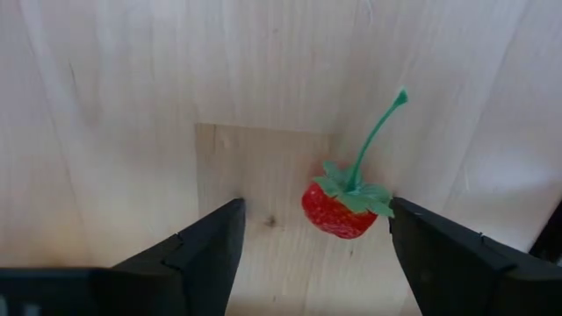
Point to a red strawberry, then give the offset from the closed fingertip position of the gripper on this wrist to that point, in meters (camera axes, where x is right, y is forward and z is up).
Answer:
[338, 209], offset (0.008, -0.018, 0.003)

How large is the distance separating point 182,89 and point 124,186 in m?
0.04

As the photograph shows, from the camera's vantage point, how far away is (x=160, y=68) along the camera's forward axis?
8.4cm

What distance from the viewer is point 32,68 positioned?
84 mm

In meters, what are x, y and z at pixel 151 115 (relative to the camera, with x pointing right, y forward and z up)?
(-0.042, 0.091, 0.015)

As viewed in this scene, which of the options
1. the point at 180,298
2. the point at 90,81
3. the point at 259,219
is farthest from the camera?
the point at 259,219

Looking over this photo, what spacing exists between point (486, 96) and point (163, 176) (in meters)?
0.11

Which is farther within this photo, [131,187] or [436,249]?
[131,187]

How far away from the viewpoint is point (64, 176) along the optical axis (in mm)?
100

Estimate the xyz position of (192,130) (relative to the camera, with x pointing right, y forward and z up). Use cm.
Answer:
(-3.0, 9.3, 1.0)

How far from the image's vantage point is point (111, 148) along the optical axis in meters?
0.10

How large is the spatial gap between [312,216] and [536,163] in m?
0.08

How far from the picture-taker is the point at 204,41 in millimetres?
81

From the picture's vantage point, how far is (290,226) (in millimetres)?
110

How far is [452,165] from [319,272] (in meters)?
0.07

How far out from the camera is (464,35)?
0.264 feet

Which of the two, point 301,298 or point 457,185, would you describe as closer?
point 457,185

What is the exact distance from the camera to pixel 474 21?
0.08m
